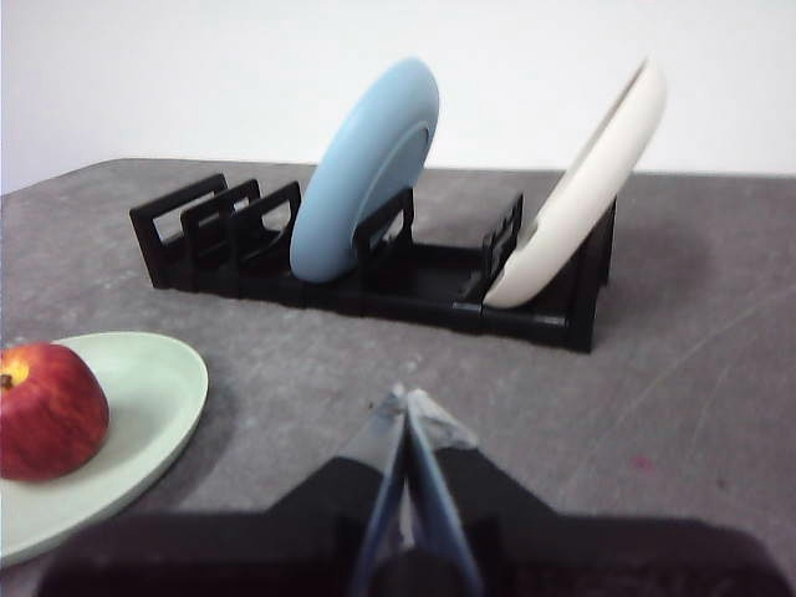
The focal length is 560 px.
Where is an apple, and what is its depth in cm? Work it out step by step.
Pixel: (49, 412)
Opposite edges: (54, 343), (54, 478)
Apparent span = 478 - 343 = 135 px
True span ≈ 7.3 cm
Depth = focal length × true span / apparent span = 560 × 7.3 / 135 = 30.3 cm
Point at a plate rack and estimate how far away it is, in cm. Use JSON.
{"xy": [411, 280], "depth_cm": 49.7}
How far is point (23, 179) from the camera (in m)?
1.088
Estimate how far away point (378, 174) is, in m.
0.398
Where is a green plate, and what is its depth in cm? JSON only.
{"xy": [151, 387], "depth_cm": 38.8}
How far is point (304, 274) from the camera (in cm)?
43.2
